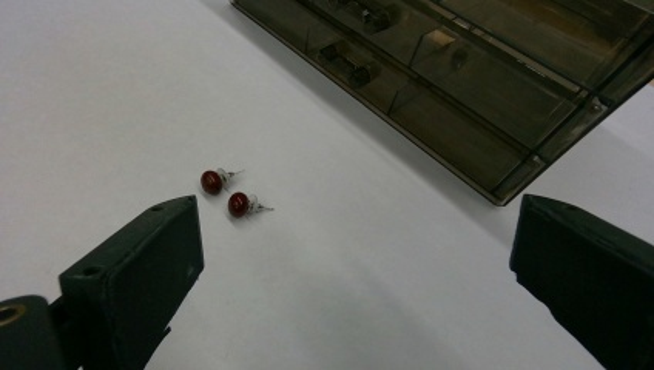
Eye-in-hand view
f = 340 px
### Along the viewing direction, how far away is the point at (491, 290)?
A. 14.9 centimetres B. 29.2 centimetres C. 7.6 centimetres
A.

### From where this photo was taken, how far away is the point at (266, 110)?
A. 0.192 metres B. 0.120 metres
A.

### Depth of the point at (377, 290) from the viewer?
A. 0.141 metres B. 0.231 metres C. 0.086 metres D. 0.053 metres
A.

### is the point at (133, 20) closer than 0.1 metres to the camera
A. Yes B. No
B.

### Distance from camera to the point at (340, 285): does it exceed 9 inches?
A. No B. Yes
A.

